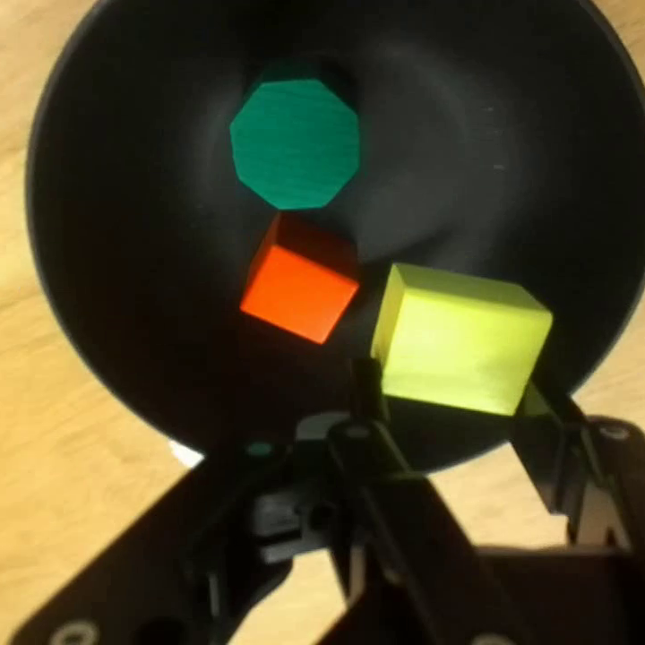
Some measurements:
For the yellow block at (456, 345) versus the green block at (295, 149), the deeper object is the green block.
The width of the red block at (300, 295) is 3.5 centimeters.
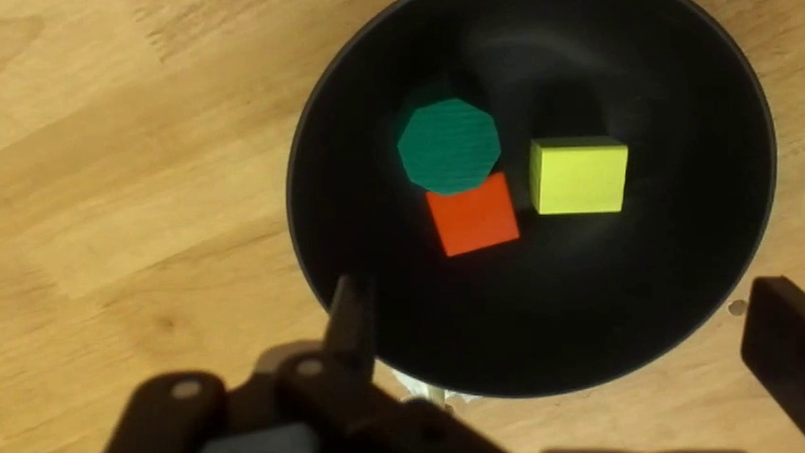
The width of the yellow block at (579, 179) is 3.8 centimeters.
